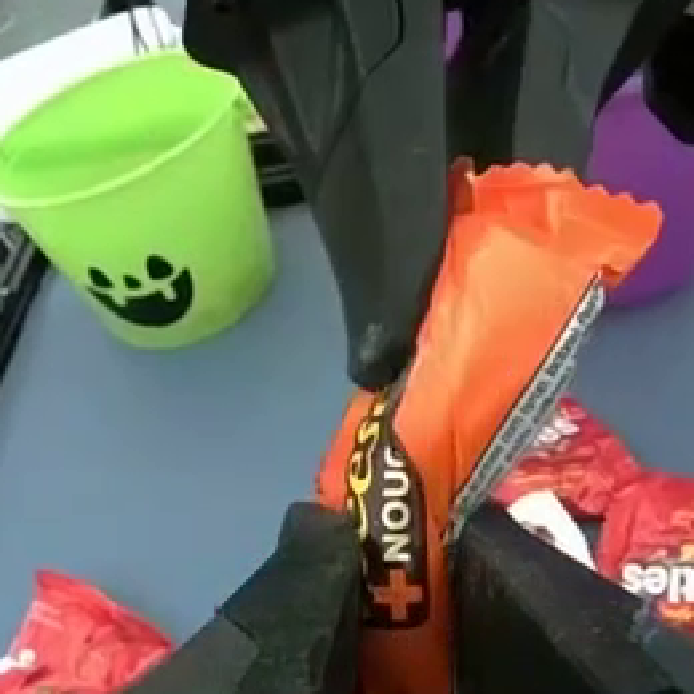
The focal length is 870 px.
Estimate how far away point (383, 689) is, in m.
0.09
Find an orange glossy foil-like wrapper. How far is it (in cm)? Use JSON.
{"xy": [548, 238], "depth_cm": 9.9}
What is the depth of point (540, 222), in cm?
10.0
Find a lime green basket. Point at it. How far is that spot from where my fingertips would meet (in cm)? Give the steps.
Where the fingertips would meet: at (406, 558), depth ≈ 11.0 cm
Lime green basket: at (140, 254), depth ≈ 43.6 cm
Ahead = object depth - fingertip depth = 43.6 - 11.0 = 32.6 cm
Right of the fingertips ≈ -10.4 cm
Down from the fingertips ≈ -9.5 cm
Straight-line distance = √(ahead² + right² + down²) = √(32.6² + (-10.4)² + (-9.5)²) = 35.5 cm
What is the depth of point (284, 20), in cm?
13.4
